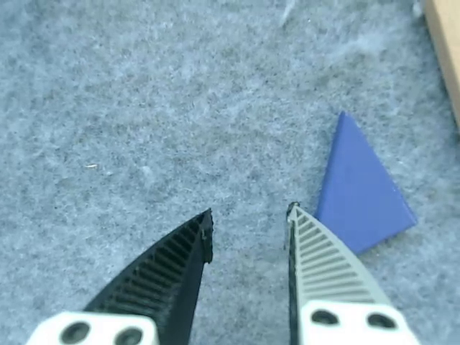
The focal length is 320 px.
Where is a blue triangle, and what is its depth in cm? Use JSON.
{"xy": [363, 208], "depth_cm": 11.6}
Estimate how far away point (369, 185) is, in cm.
11.4
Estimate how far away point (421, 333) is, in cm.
13.0
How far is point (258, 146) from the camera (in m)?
0.127
